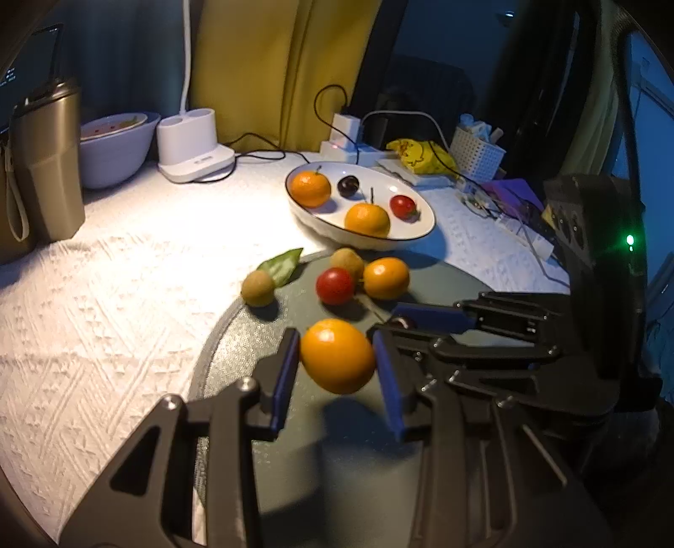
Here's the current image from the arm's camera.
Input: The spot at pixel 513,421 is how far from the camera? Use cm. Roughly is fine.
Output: 6 centimeters.
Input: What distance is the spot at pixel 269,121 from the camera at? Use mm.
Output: 365 millimeters.
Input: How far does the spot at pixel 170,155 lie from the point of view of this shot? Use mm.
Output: 271 millimeters.
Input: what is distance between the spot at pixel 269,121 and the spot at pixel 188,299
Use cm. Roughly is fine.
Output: 34 centimeters.
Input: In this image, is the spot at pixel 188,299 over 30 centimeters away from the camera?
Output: No.
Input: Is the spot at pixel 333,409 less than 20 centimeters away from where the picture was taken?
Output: Yes.
